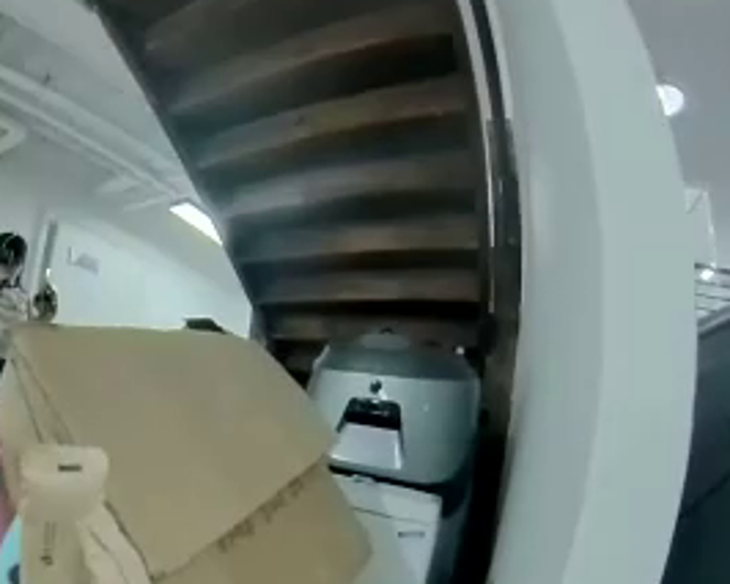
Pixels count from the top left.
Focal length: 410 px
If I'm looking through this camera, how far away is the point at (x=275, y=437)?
54.1 cm.
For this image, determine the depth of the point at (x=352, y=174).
189.8 cm.
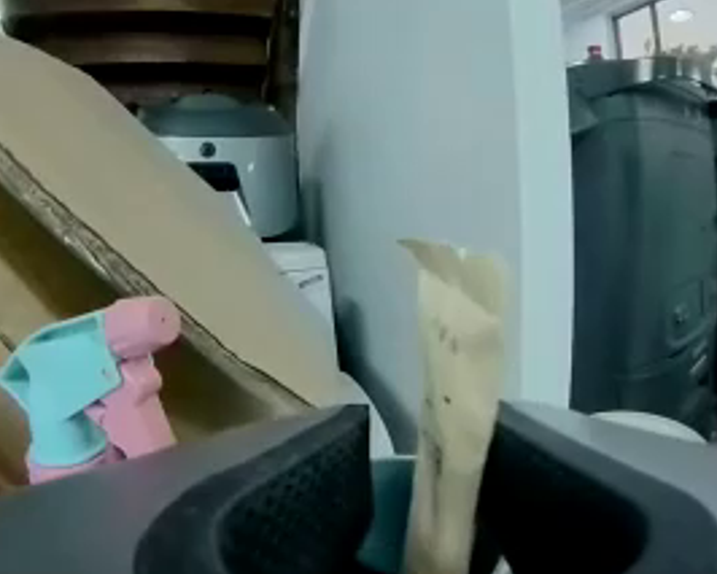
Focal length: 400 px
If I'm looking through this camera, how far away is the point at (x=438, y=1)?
59.5 cm.
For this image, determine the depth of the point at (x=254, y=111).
113.7 cm.
